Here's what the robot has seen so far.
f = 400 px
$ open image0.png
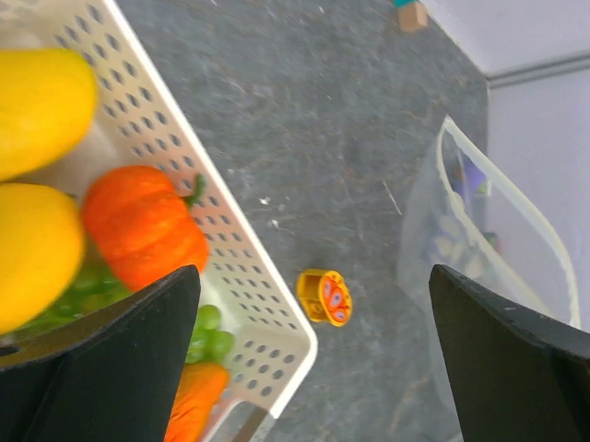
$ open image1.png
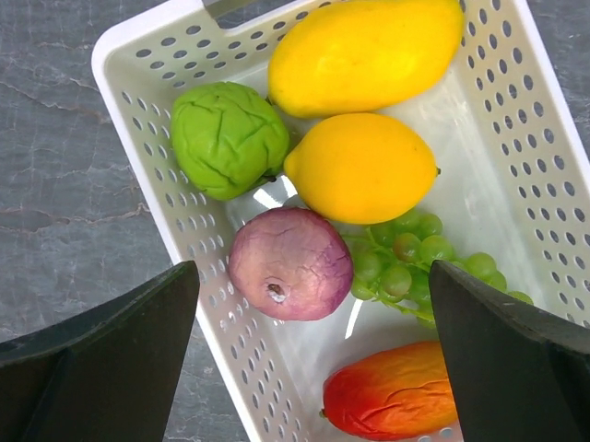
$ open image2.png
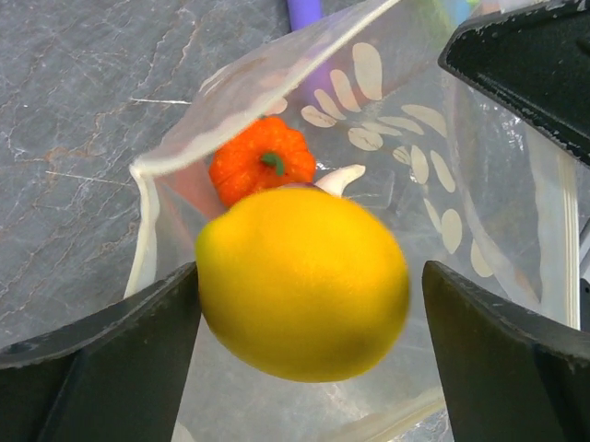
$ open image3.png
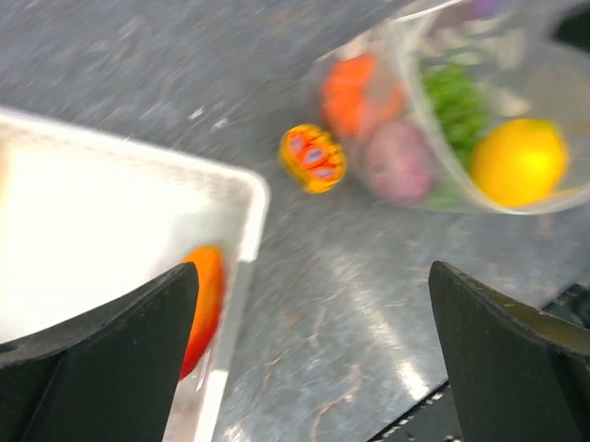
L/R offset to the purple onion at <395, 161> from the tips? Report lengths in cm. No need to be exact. Right 7 centimeters.
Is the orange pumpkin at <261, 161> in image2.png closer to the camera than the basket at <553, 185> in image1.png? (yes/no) No.
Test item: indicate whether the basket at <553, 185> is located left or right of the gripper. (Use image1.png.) Right.
